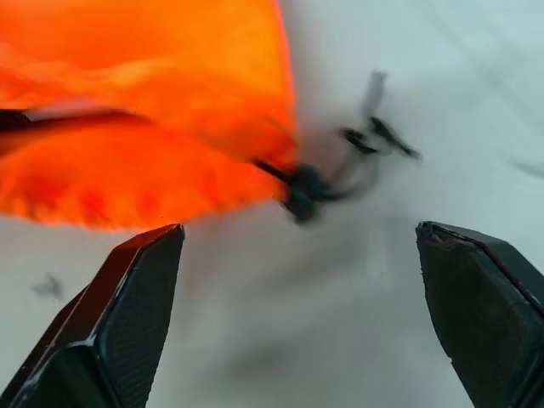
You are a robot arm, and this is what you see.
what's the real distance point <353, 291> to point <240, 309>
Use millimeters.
41 mm
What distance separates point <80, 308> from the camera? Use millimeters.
62 mm
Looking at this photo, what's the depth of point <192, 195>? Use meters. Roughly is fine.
0.11 m
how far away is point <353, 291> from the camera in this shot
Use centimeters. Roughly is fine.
12 cm
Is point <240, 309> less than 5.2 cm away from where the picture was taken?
no
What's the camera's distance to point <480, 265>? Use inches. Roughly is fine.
3 in
